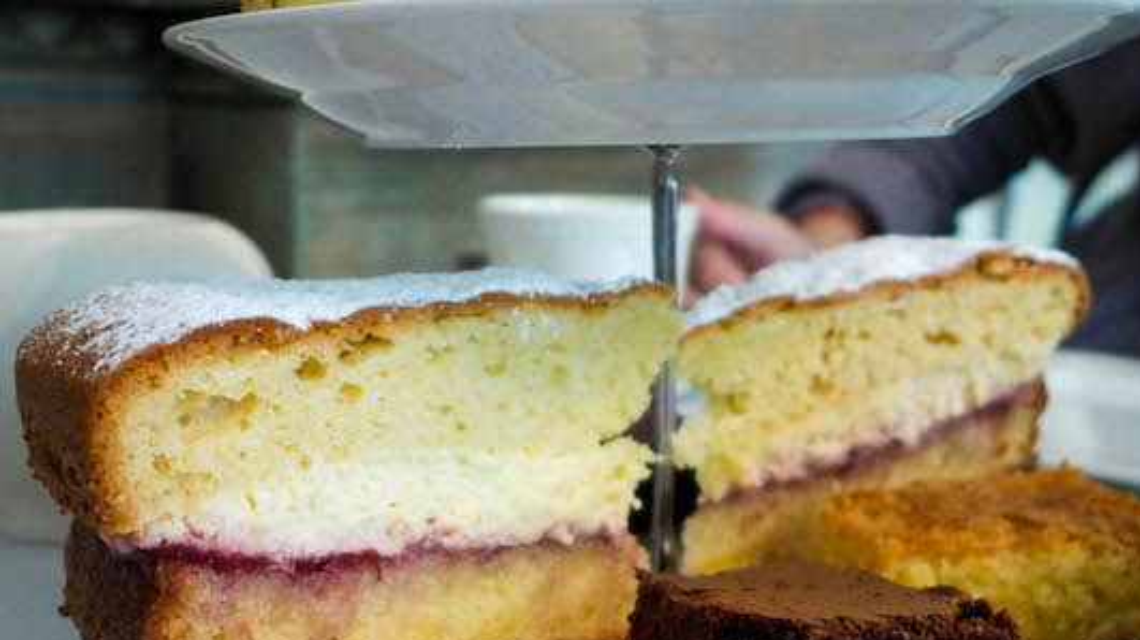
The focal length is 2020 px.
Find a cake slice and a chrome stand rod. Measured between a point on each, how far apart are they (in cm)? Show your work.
Cake slice: pixel (346, 477), depth ≈ 42.7 cm
Chrome stand rod: pixel (662, 383), depth ≈ 48.6 cm
Difference across the image ≈ 7.1 cm
Depth difference = 48.6 − 42.7 = 5.9 cm
Straight-line distance = √(difference across the image² + depth difference²) = √(7.1² + 5.9²) = 9.2 cm
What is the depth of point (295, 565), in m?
0.423
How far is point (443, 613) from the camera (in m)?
0.443
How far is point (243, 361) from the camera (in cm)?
40.8
